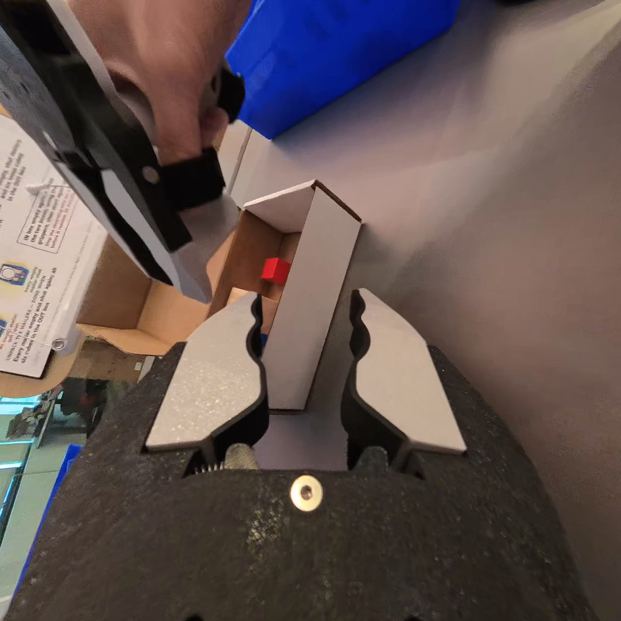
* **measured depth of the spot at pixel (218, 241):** 6.5 in.
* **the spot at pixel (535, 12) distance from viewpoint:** 5.9 in.
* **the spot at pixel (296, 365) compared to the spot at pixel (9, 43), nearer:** The spot at pixel (9, 43).
